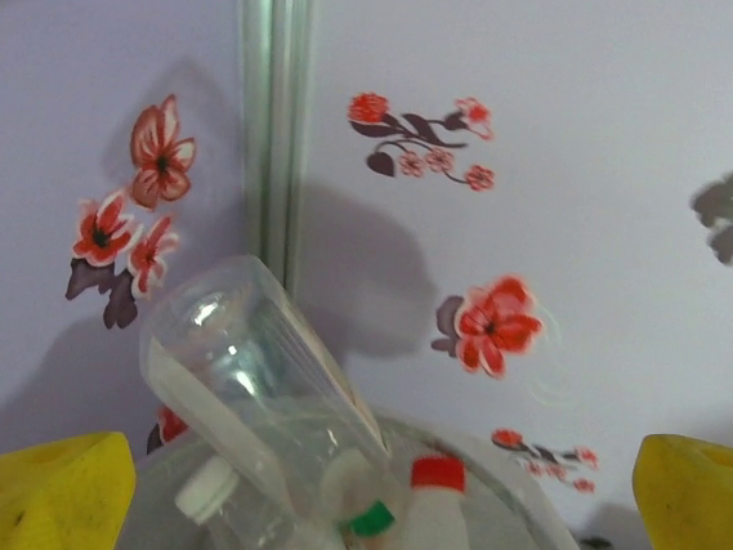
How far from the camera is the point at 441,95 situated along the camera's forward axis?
1.118ft

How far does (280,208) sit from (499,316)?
0.206 metres

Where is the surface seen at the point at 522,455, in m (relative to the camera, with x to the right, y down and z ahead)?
(0.161, 0.186, 0.520)

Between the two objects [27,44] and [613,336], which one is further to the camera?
[613,336]

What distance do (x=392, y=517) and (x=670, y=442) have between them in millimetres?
222

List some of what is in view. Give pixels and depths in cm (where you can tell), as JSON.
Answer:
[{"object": "clear bottle", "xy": [241, 361]}, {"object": "red-capped bottle", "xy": [437, 482], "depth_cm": 27.9}]

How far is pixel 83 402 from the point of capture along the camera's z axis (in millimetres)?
313

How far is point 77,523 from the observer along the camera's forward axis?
7.8 cm

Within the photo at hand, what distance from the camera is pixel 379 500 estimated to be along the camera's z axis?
11.02 inches

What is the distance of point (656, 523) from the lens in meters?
0.084

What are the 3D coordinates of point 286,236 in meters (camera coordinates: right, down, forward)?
(-0.070, -0.034, 0.445)

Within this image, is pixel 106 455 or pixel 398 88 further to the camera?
pixel 398 88

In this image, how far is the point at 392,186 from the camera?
1.294 ft

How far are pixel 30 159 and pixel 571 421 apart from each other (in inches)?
18.12

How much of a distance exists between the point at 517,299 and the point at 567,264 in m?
0.053

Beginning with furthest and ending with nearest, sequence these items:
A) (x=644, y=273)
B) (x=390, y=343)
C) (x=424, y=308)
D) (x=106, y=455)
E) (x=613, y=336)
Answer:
(x=390, y=343) > (x=424, y=308) > (x=613, y=336) > (x=644, y=273) > (x=106, y=455)

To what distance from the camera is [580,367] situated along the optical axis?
43.1 cm

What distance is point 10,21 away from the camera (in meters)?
0.192
